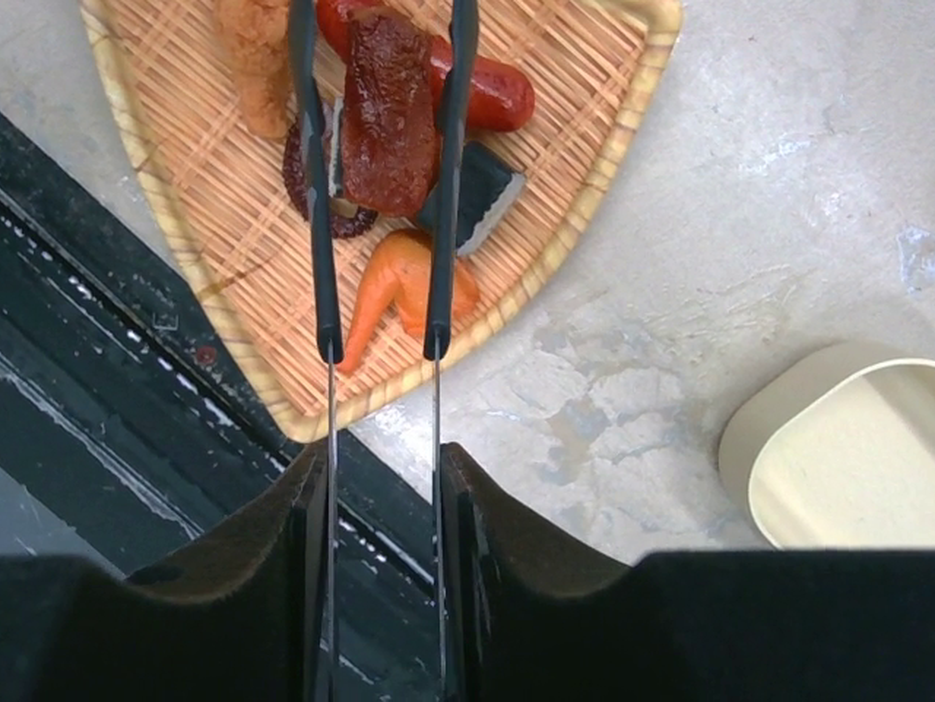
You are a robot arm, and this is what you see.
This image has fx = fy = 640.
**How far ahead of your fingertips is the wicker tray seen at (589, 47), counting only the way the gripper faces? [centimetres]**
Approx. 17.7 cm.

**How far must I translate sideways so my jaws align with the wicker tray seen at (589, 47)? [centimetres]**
Right 8.0 cm.

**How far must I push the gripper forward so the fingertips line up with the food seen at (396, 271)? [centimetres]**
Approx. 13.1 cm.

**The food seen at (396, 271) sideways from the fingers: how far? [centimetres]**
Right 0.4 cm.

